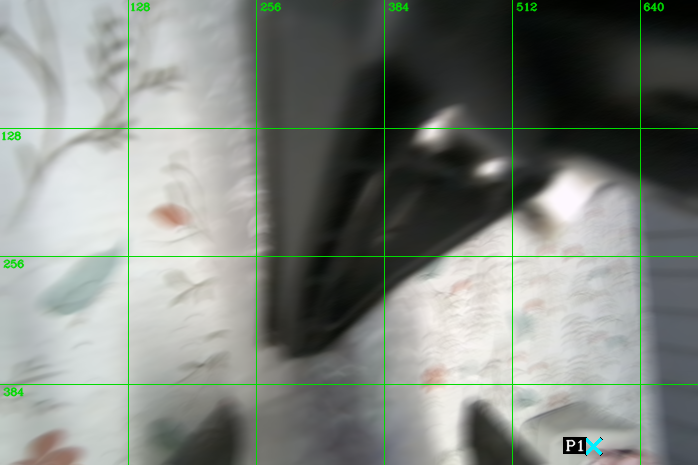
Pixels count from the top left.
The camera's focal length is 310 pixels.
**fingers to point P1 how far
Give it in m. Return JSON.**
{"answer_m": 0.281}

